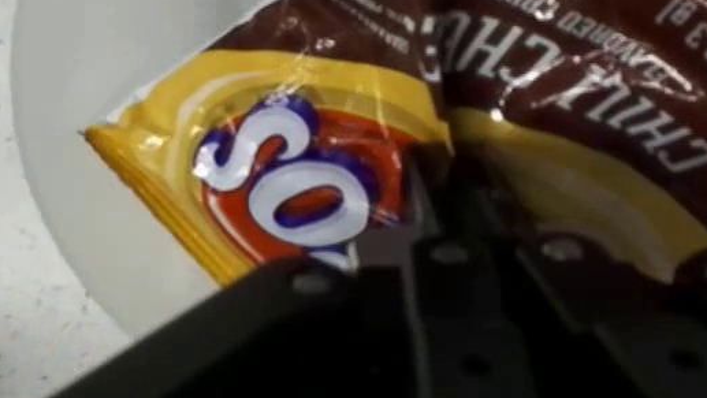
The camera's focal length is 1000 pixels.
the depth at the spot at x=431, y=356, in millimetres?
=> It's roughly 99 mm from the lens.
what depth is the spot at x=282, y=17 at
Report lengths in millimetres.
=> Somewhere near 160 mm.
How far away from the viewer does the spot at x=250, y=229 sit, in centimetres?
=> Around 16.9 cm.
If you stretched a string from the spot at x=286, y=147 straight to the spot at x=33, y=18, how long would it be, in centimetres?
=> Straight line: 15.2 cm.
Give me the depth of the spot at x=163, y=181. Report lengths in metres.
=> It's 0.170 m away.
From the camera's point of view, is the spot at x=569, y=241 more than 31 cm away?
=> no
